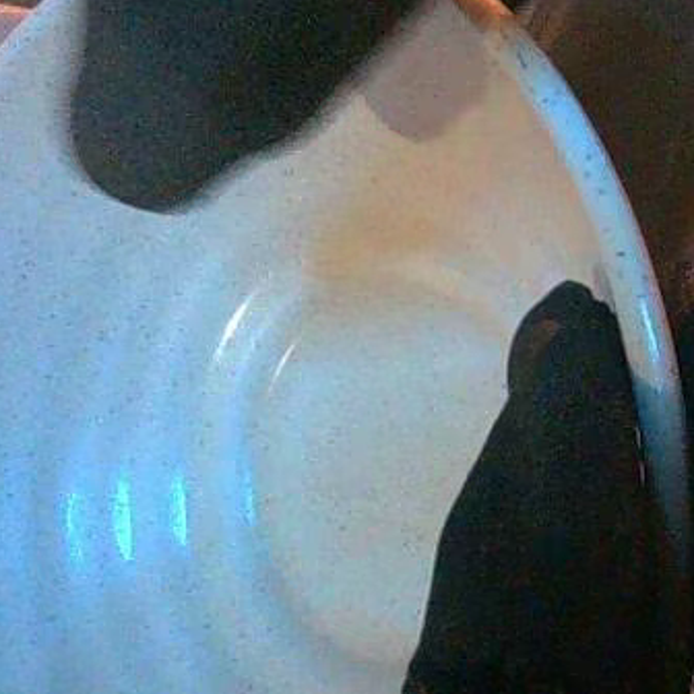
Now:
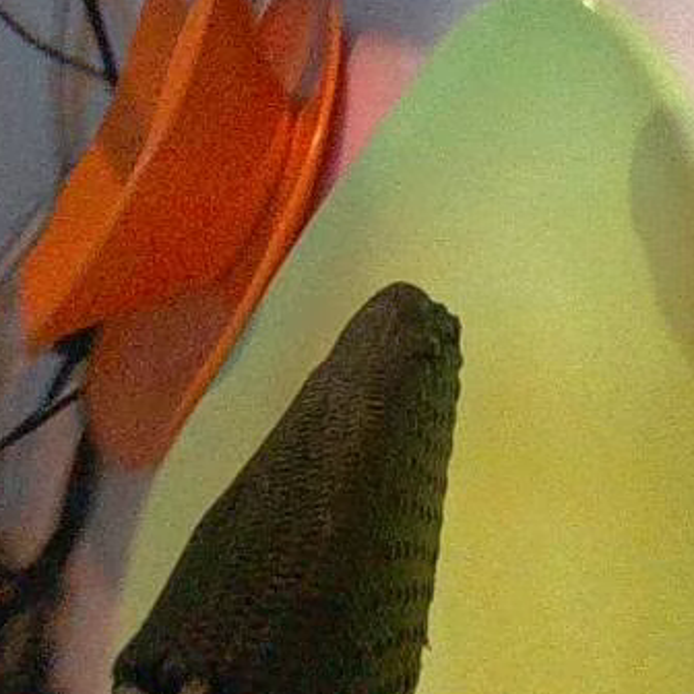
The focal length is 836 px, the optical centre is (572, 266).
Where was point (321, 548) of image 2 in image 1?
on the gripper
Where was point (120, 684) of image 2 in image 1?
on the gripper
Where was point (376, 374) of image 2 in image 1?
on the gripper
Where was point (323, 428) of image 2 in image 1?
on the gripper
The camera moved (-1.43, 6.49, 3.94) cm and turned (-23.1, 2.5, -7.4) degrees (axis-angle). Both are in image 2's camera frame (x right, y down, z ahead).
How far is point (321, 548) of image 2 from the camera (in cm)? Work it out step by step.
Match in image 1: it moves with the camera, so can't triangulate
Depth by eye ≈ 6.3 cm
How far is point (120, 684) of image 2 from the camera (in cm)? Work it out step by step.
Match in image 1: it moves with the camera, so can't triangulate
Depth by eye ≈ 5.8 cm
